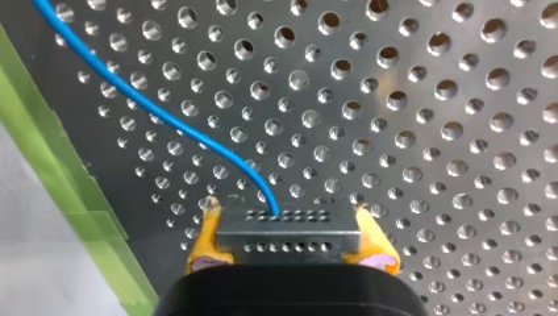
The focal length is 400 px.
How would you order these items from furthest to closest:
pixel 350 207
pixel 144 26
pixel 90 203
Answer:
pixel 90 203, pixel 144 26, pixel 350 207

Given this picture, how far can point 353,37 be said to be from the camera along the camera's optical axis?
0.548 ft

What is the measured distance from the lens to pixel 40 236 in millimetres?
301

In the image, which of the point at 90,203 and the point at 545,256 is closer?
the point at 545,256

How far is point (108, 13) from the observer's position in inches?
7.30

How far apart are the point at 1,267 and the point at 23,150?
6.57 inches

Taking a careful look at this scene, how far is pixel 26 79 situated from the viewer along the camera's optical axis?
217 mm

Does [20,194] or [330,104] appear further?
[20,194]

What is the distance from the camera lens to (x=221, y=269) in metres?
0.085

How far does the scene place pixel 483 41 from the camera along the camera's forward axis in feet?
0.514

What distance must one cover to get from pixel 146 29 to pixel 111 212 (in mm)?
130

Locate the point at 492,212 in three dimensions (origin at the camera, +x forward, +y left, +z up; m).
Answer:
(0.199, -0.106, -0.022)

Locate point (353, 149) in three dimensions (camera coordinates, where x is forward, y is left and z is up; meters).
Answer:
(0.196, -0.036, 0.010)

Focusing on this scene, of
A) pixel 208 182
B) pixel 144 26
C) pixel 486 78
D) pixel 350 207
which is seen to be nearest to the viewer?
pixel 350 207

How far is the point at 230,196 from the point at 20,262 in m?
0.225

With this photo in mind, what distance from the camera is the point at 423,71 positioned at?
0.169m

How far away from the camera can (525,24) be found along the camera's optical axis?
0.493 ft

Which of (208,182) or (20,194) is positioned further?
(20,194)

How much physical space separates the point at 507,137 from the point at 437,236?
0.212 feet

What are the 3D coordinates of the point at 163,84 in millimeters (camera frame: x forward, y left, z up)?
(199, 59, 42)

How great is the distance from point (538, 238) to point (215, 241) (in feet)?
0.565

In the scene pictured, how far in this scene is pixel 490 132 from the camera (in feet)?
0.577

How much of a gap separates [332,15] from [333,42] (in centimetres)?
1.1
